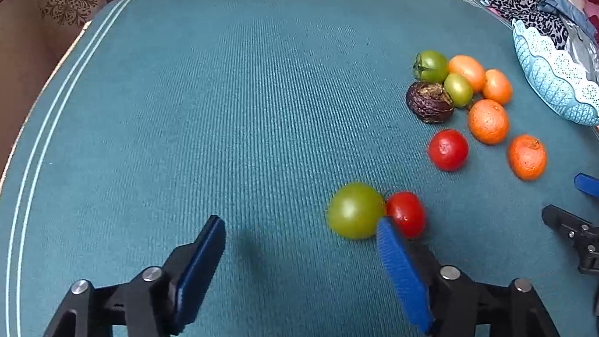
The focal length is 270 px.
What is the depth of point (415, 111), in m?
0.199
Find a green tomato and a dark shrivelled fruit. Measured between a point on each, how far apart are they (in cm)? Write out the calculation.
Green tomato: at (356, 207), depth: about 12.6 cm
Dark shrivelled fruit: at (429, 102), depth: about 19.0 cm
Offset in the image plane: about 9.8 cm
Depth offset = 19.0 - 12.6 = 6.4 cm
Straight-line distance = sqrt(offset in the image plane^2 + depth offset^2) = sqrt(9.8^2 + 6.4^2) = 11.7 cm
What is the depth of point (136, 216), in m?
0.133
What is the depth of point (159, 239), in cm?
12.7
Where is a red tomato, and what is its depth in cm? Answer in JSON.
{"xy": [405, 207], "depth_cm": 13.3}
